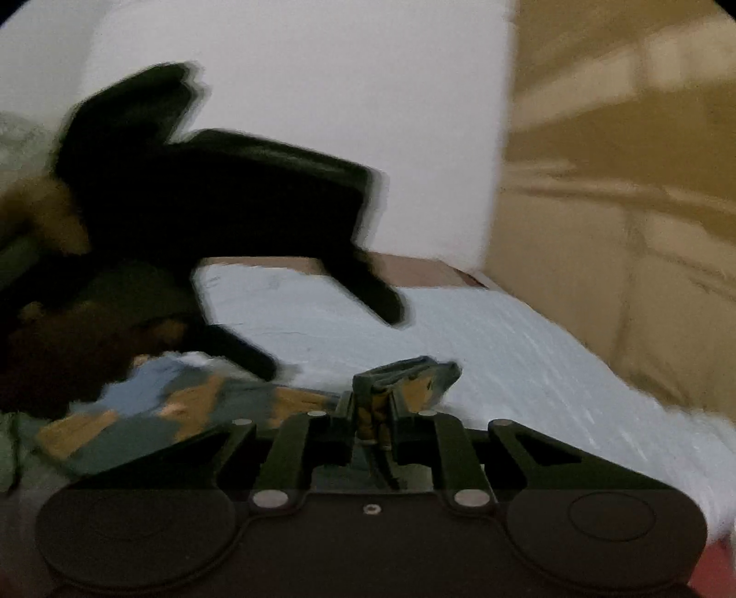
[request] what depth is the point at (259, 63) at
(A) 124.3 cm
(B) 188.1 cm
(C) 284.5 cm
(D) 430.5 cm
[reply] (A)
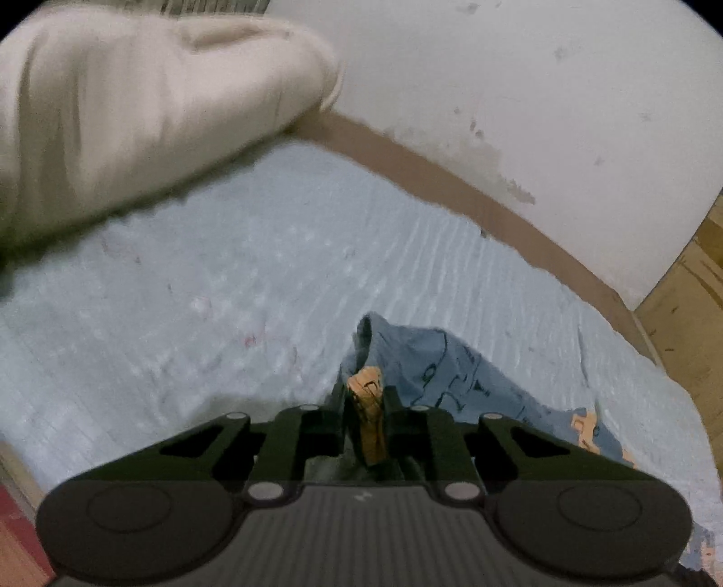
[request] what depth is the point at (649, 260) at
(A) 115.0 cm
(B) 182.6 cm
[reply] (A)
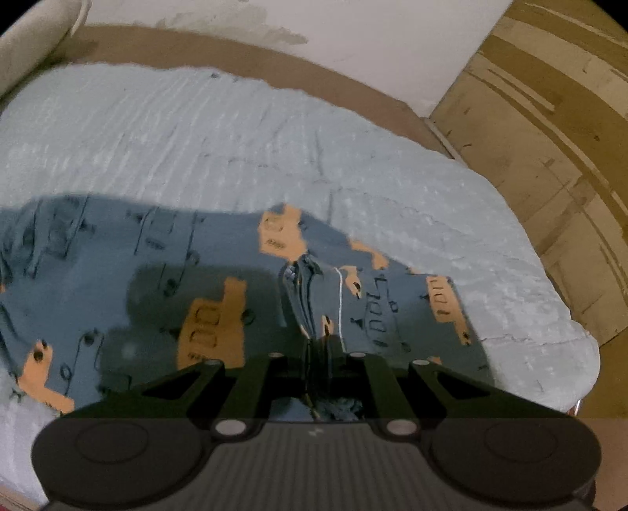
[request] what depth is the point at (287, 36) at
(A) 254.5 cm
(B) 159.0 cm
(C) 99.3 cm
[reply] (C)
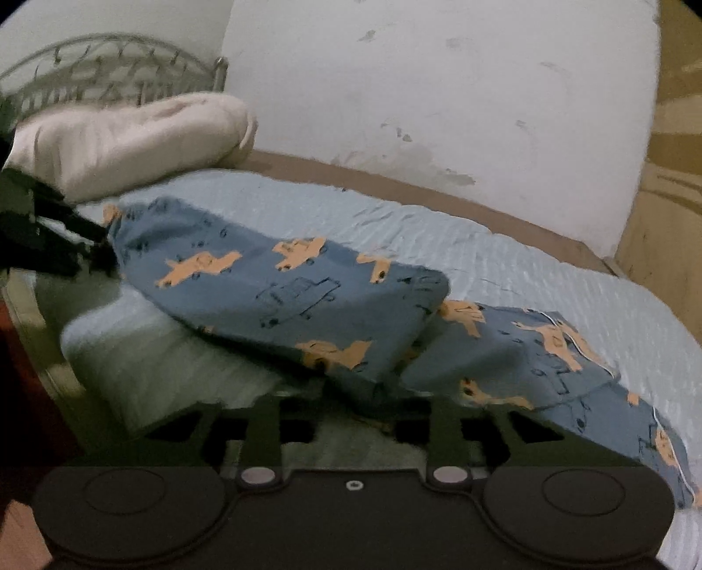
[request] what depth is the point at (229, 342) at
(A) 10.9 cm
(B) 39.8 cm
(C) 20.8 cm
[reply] (C)
